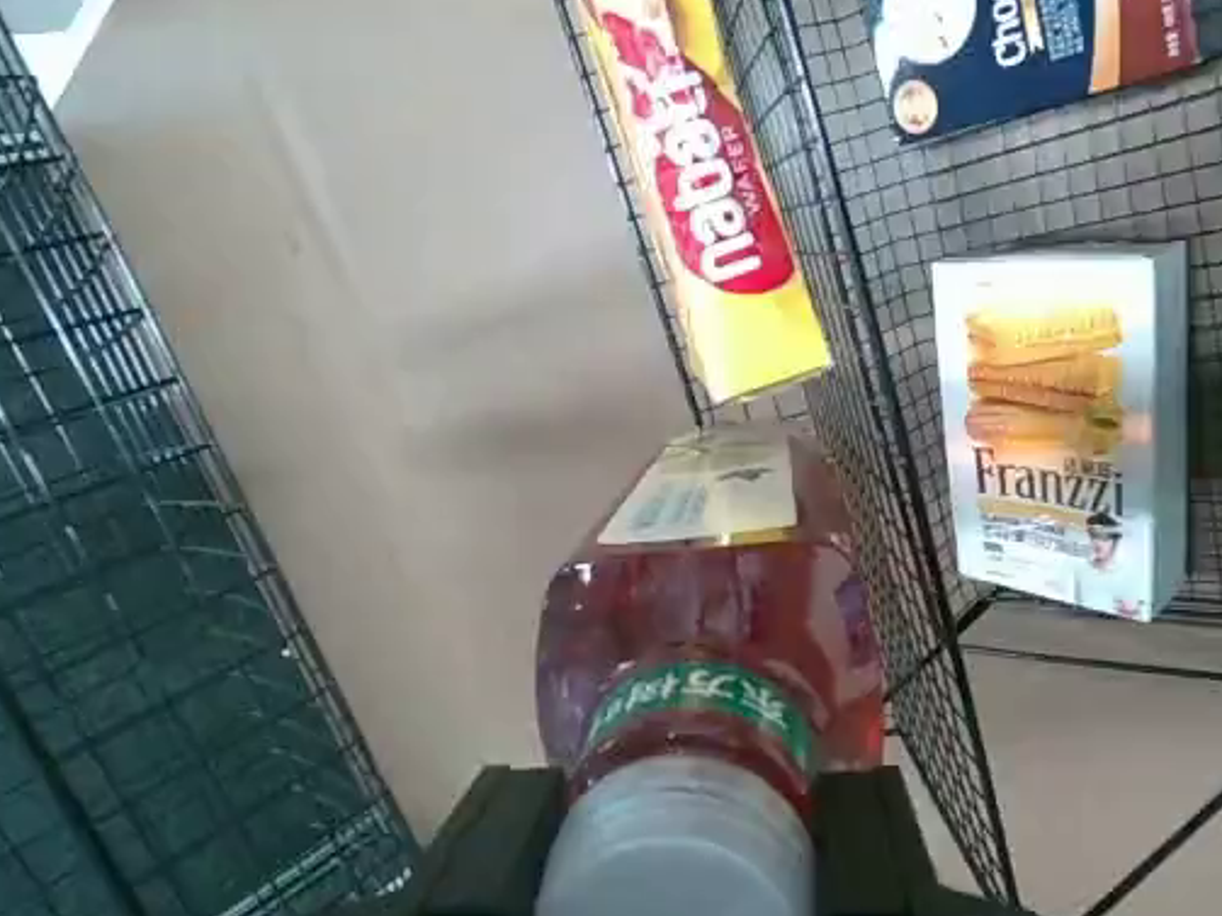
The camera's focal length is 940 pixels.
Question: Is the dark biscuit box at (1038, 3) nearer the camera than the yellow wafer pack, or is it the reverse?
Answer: I'd say the yellow wafer pack.

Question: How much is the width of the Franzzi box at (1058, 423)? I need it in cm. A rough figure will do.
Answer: About 10 centimeters, judging by the image.

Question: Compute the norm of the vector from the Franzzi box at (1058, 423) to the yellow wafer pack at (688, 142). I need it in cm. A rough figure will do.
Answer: Somewhere around 22 centimeters.

